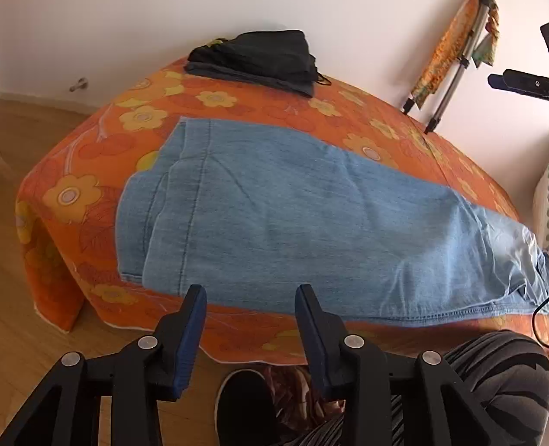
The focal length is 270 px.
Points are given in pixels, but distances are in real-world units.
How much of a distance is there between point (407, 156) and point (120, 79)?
89.1 centimetres

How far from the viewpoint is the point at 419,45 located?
1.750ft

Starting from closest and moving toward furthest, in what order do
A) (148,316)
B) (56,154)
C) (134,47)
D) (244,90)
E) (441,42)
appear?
1. (56,154)
2. (148,316)
3. (244,90)
4. (441,42)
5. (134,47)

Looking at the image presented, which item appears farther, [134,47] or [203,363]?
[134,47]

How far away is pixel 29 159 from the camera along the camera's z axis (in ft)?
1.93

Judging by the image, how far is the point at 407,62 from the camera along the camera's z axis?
581 mm

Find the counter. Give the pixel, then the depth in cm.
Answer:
(212,101), 37.1 cm

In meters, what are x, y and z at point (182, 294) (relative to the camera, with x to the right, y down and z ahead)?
(-0.063, 0.050, 0.172)

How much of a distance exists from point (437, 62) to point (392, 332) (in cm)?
69.3

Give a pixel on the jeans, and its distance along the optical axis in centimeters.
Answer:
(277, 212), 23.2 centimeters

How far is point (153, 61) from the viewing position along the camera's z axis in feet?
2.16

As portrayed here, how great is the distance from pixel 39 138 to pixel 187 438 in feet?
3.44

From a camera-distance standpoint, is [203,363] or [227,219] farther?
[203,363]

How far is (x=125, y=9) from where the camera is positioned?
1.688 feet

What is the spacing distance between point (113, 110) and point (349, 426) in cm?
40.7

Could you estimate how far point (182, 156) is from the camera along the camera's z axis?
0.771 ft

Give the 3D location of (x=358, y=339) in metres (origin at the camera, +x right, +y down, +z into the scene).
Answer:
(0.027, 0.036, 0.075)

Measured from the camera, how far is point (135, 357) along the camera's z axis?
62 millimetres

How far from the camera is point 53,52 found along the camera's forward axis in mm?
585
